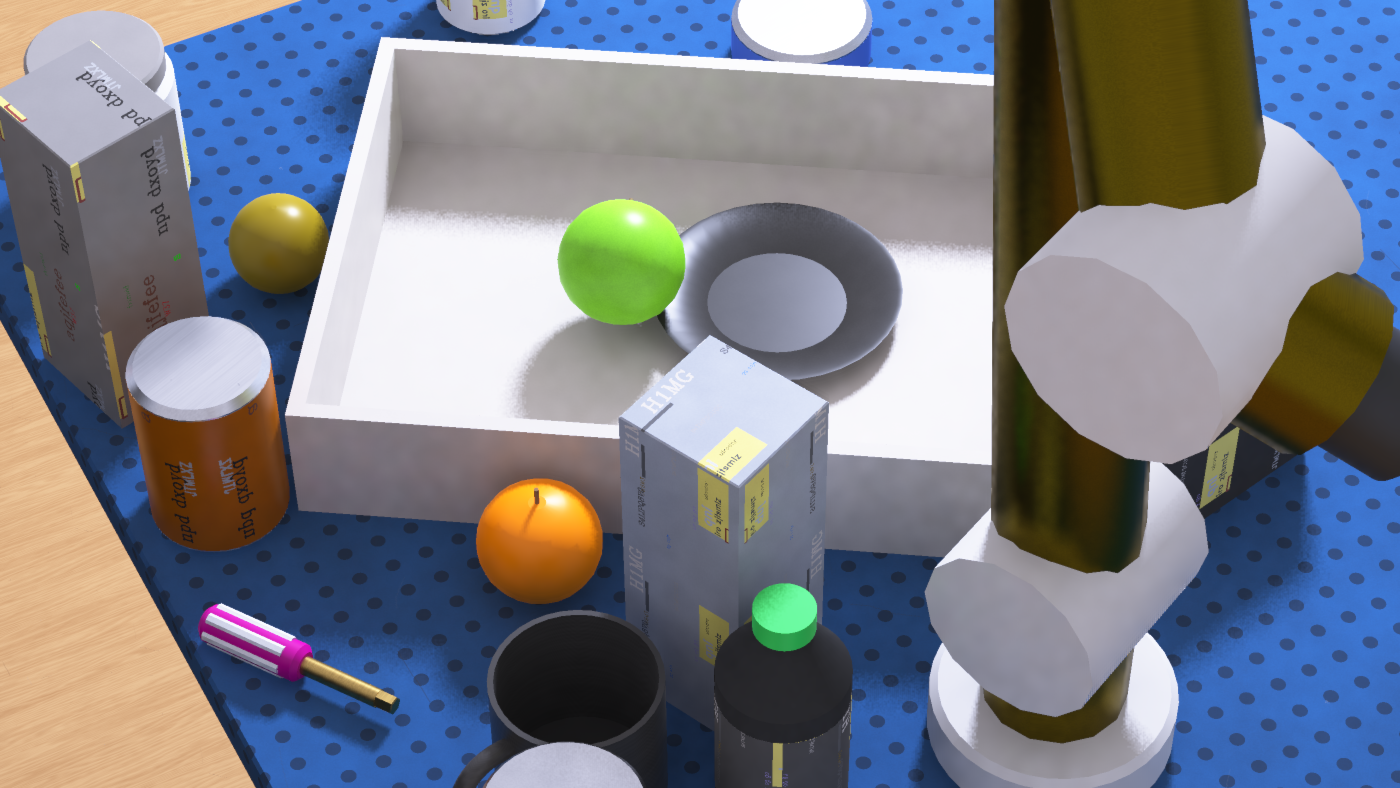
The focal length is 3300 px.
Tell me if the plate seen at column 785, row 288 is nearer to the camera than 90 centimetres. (Y/N) -> N
Between the screwdriver seen at column 282, row 654 and the spot at column 467, row 152, what's the distance? I need it in cm. No need to be exact. Write numbers in words. -> forty centimetres
What's the distance from my viewpoint to the spot at column 467, row 152? I need it in cm. No need to be exact. Write numbers in words. -> one hundred ninety-five centimetres
Length of the straight line joining the box seen at column 98, row 216 and the spot at column 673, row 250? I need it in cm. No need to be exact. Write numbers in words. -> thirty-one centimetres
how far away is the box seen at column 98, row 216 from the camera in this shot
I need it in cm. No need to be exact. Write numbers in words. -> one hundred seventy centimetres
Depth of the can seen at column 209, row 433 from the viewer? I need it in cm. No need to be exact. Write numbers in words. -> one hundred sixty-seven centimetres
In this picture, how far from the camera is the spot at column 737, row 672? I need it in cm. No need to be exact. Write numbers in words. -> one hundred fifty-four centimetres
I want to know how far the spot at column 441, row 671 is from the camera. I need it in cm. No need to be exact. Write numbers in words. -> one hundred sixty-nine centimetres
